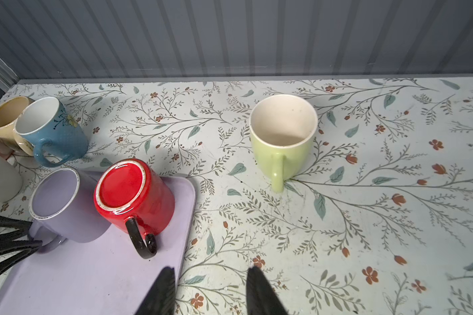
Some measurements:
If you scatter-plot the objects' pixel coordinates on matplotlib's default y-up axes without inverting them, which of the red mug at (131, 194) or the green mug at (282, 135) is plotted higher?

the red mug

The red mug at (131, 194) lands on which side, right or left, if the image is flipped top-to-bottom?

left

Suppose the lens faces south horizontally: is the red mug at (131, 194) more to the west or east of the image centre?

east

